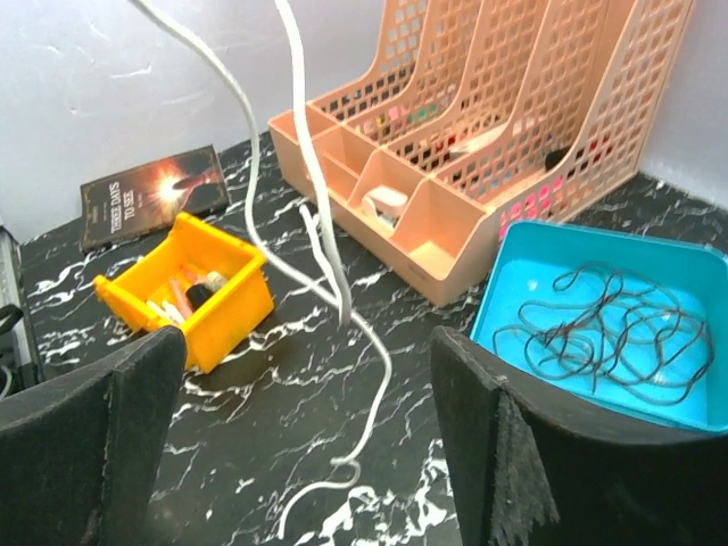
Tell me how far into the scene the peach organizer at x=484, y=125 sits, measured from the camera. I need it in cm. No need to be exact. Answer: 65 centimetres
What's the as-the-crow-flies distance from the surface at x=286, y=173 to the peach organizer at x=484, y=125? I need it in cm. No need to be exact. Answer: 27 centimetres
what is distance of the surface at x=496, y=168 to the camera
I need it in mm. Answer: 588 millimetres
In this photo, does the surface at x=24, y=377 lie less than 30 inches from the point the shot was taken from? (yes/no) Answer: Yes
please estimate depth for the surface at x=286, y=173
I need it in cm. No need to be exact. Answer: 67 centimetres
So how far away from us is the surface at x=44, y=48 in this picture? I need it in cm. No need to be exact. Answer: 60 centimetres
